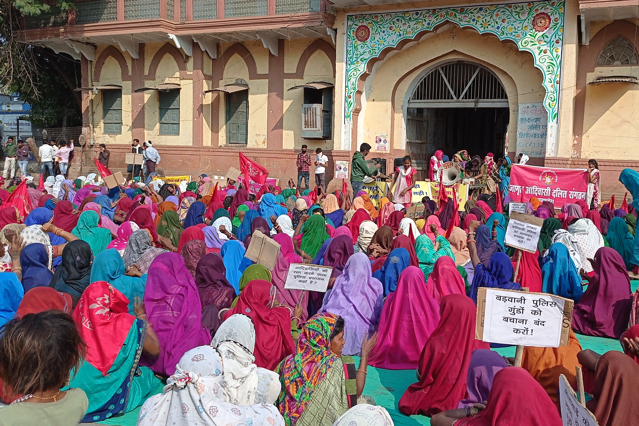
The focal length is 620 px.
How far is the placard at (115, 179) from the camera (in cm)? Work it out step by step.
Opposite edges: (105, 183), (123, 175)
True size: about 31.8 cm
Apparent size = sqrt((123 - 105)^2 + (183 - 175)^2) = 20 px
Depth = focal length * true size / apparent size = 620 * 31.8 / 20 = 985.8 cm
